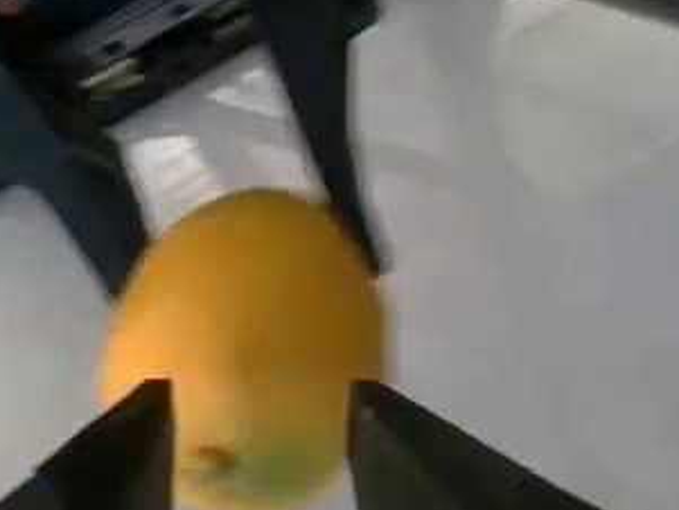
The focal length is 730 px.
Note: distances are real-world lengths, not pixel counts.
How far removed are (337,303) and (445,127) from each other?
255mm

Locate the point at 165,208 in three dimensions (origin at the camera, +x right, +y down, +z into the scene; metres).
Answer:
(-0.101, -0.027, 0.416)

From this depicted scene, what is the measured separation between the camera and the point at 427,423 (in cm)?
9.1

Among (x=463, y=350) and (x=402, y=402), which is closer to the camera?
(x=402, y=402)

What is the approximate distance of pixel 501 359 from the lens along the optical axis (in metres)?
0.253

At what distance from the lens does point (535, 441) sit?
22.5 centimetres

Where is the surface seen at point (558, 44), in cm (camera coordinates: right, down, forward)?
(10.6, -10.5, 39.5)

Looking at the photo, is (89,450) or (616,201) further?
(616,201)

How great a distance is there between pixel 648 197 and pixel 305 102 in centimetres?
17.6

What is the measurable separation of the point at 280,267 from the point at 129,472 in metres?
0.063

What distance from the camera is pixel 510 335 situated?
0.851 ft

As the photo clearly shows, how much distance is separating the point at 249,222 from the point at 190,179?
0.309 meters

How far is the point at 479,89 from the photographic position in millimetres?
389

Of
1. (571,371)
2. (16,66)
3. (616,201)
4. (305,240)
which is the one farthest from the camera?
(616,201)

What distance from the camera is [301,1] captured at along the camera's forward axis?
0.512 feet

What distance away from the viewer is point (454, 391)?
0.249 m

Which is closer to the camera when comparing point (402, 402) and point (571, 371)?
point (402, 402)

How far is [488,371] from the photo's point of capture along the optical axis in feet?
0.823

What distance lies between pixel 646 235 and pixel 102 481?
243mm

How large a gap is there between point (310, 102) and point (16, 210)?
1.327ft

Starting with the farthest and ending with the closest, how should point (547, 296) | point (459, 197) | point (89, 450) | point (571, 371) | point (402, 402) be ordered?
point (459, 197) > point (547, 296) > point (571, 371) > point (402, 402) > point (89, 450)

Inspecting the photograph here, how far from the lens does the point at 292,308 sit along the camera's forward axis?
0.418 ft

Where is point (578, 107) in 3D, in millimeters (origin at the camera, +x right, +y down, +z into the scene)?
(102, -64, 347)
